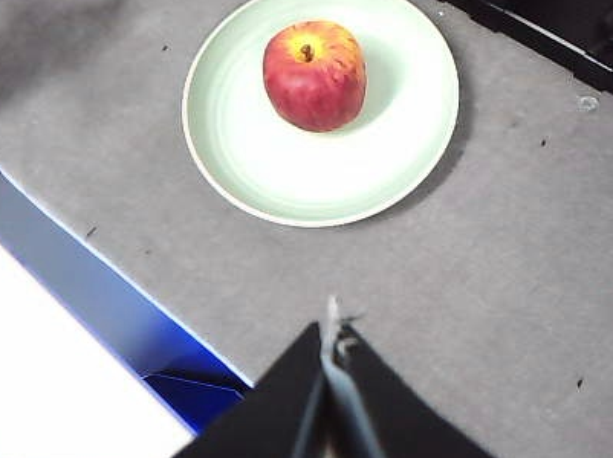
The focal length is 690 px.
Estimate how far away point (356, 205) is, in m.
0.473
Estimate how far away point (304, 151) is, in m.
0.500
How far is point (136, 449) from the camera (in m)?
0.446
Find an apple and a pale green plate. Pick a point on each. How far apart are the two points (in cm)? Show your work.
Apple: pixel (314, 70), depth ≈ 44.7 cm
Pale green plate: pixel (286, 174), depth ≈ 49.5 cm
Offset across the image ≈ 6.9 cm
Depth offset = 49.5 - 44.7 = 4.8 cm
Straight-line distance = sqrt(offset across the image^2 + depth offset^2) = sqrt(6.9^2 + 4.8^2) = 8.4 cm
